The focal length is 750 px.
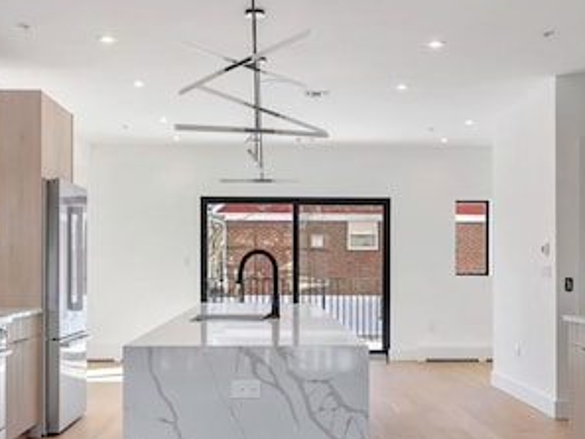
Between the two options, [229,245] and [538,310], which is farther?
[229,245]

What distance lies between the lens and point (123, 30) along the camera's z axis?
5.07 m

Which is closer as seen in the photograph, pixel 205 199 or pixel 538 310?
pixel 538 310

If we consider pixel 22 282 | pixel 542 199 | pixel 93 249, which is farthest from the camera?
pixel 93 249

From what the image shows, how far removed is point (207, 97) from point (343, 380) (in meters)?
4.50

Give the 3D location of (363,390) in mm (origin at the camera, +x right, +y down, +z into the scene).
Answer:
(279, 673, 2906)

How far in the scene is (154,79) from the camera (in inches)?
251

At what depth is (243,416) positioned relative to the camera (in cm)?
290

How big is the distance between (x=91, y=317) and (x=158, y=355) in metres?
6.91

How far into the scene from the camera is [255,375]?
291 cm

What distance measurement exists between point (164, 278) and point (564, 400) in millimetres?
5279

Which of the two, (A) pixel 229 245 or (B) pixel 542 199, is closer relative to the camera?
(B) pixel 542 199

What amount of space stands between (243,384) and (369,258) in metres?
6.88

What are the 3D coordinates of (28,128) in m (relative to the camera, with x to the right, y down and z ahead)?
(-1.89, -0.64, 5.57)

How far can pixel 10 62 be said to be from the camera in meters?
5.93

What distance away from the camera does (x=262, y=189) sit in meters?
9.56

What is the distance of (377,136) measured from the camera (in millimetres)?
9057

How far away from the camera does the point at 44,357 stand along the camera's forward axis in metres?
5.52

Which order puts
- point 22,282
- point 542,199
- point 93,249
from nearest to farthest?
point 22,282 < point 542,199 < point 93,249

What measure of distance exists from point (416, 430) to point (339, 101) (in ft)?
10.3

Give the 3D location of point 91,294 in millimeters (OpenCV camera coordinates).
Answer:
(-2507, 948, 9498)

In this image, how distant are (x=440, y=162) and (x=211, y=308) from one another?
222 inches

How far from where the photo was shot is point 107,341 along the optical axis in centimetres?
944
